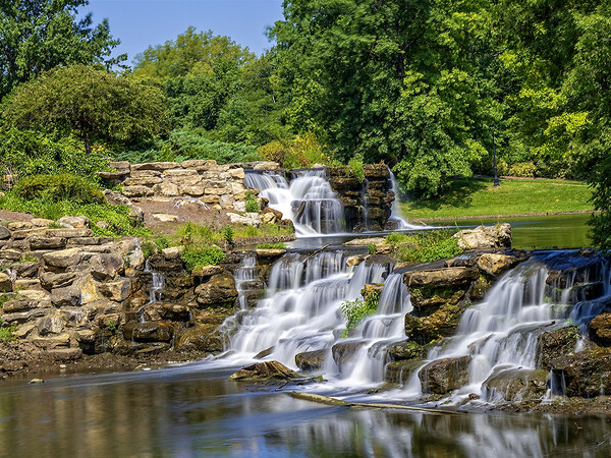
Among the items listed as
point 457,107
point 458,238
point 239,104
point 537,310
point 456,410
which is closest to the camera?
point 456,410

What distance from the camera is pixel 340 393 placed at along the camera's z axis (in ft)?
50.3

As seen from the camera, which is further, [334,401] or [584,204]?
[584,204]

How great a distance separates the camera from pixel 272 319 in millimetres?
20544

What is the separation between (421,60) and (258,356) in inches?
1174

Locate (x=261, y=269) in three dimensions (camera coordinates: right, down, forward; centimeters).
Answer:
(-119, 108, 2220)

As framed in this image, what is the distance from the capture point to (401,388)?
15.2 m

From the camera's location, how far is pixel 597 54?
14652mm

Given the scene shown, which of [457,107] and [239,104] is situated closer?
[457,107]

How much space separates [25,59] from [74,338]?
106ft

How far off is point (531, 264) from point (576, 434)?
19.8ft

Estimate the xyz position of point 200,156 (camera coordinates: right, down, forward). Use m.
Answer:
(-5.17, -3.57, 40.54)

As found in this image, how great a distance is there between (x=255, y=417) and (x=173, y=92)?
200 ft

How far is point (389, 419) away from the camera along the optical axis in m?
13.2

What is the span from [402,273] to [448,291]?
5.76ft

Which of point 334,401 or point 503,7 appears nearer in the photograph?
point 334,401

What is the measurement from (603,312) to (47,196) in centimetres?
1938

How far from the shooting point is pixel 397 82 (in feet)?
147

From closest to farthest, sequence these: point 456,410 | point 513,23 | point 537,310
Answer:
point 456,410, point 537,310, point 513,23

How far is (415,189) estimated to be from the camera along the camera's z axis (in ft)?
165

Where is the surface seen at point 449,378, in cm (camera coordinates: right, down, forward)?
(255, 264, 1467)

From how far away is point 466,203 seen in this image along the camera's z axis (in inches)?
1943

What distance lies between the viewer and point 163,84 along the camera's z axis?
244 ft
